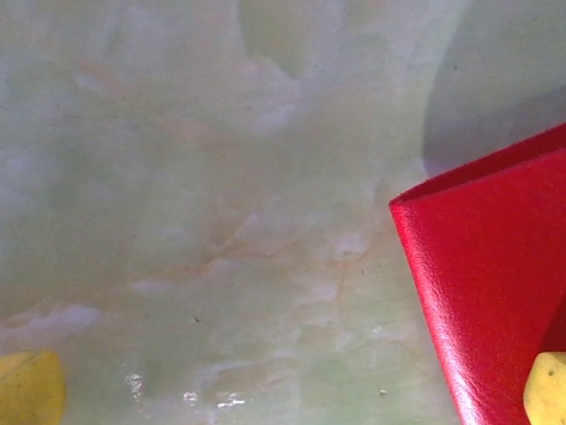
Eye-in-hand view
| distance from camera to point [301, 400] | 10.4cm |
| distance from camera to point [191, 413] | 10.3cm |
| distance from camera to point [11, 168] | 9.2cm |
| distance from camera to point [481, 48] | 9.4cm |
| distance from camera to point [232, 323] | 10.0cm |
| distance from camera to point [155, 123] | 9.3cm |
